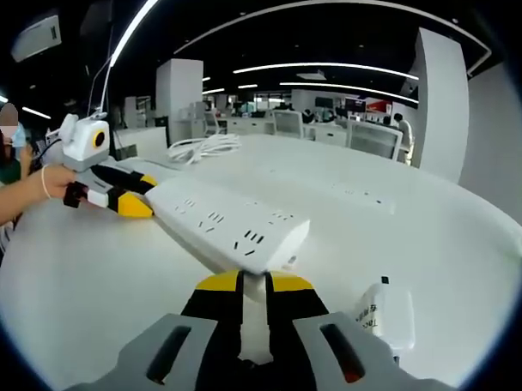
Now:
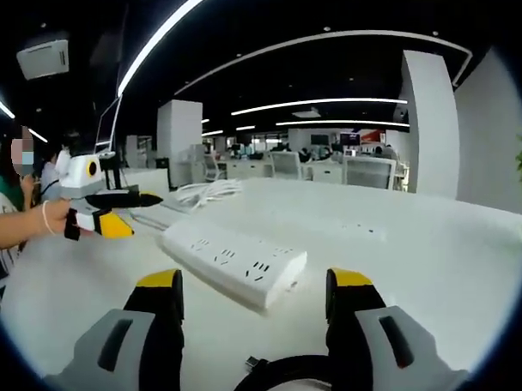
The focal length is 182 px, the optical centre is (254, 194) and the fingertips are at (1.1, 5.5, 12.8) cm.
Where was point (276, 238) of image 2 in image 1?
[273, 200]
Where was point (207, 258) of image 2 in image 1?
[191, 223]
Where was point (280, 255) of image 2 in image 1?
[278, 222]
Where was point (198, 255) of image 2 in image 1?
[182, 220]
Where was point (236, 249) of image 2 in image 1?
[226, 212]
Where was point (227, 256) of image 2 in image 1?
[214, 222]
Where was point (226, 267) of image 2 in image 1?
[211, 235]
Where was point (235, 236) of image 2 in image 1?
[228, 196]
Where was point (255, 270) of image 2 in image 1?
[246, 241]
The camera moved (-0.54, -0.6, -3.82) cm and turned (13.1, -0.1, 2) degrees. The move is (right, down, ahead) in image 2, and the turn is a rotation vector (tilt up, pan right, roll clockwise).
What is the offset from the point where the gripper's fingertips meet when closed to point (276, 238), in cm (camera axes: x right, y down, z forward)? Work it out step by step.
Match in image 1: (273, 200)
Lens distortion: small
Corrected for the turn = (273, 200) rotated by (-13.1, 0.1, -2) degrees = (275, 242)
Disparity in y = 242 − 238 = 4 px, too small to triangulate
Depth ≈ 29.6 cm
Right of the camera ≈ 3.6 cm
Down from the camera ≈ 7.5 cm
From the fingertips = (right, down, depth) − fingertips = (3.6, 7.5, 29.6) − (1.1, 5.5, 12.8) = (2.5, 2.0, 16.8) cm
Between the fingers? no
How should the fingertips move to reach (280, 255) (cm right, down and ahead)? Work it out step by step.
Match in image 1: (278, 222)
Lens distortion: too large to triangulate
Depth ≈ 18.8 cm
Right of the camera ≈ 2.8 cm
Down from the camera ≈ 6.6 cm
From the fingertips = (right, down, depth) − fingertips = (2.8, 6.6, 18.8) − (1.1, 5.5, 12.8) = (1.7, 1.1, 6.0) cm
Between the fingers? no
